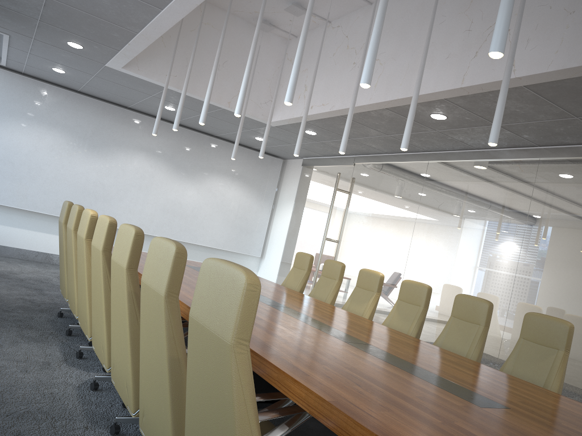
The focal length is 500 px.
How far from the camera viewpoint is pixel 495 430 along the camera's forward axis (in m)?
2.32

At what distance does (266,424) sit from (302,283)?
4.63m

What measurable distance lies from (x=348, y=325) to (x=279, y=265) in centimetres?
713

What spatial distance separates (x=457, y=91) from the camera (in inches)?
212

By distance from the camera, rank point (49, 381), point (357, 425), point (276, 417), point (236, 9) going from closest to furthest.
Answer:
1. point (357, 425)
2. point (276, 417)
3. point (49, 381)
4. point (236, 9)

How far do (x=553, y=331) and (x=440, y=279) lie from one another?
3412 millimetres

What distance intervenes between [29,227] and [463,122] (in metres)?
8.28

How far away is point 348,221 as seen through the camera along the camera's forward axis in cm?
993

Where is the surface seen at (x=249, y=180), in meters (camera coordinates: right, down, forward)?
(-1.00, -0.91, 12.08)

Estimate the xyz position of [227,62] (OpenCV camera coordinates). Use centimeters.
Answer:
(-106, -260, 840)

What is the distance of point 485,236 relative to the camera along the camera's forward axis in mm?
7188

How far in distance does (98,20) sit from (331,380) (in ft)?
16.6

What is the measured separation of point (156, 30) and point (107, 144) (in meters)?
5.28

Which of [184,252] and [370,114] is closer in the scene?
[184,252]

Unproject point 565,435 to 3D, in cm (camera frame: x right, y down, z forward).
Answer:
(137, 109, 251)

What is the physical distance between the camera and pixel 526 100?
17.1ft

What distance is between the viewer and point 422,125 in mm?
6956

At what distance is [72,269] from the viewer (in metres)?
5.21

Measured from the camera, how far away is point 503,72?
15.9 feet

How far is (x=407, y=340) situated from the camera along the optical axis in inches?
178

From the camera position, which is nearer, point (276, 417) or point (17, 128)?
point (276, 417)

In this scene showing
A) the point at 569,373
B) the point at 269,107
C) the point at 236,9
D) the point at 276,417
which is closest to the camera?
the point at 276,417

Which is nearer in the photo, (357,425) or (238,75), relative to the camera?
(357,425)
